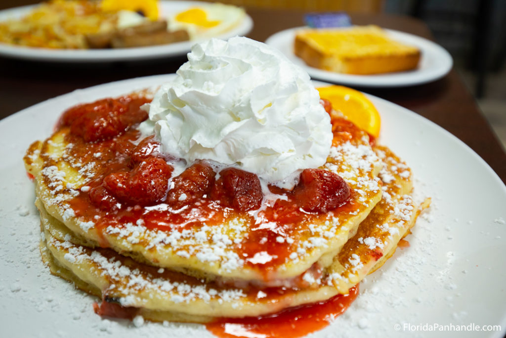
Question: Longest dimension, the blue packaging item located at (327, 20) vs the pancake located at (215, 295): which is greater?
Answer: pancake

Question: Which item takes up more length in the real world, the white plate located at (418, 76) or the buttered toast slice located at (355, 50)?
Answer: white plate

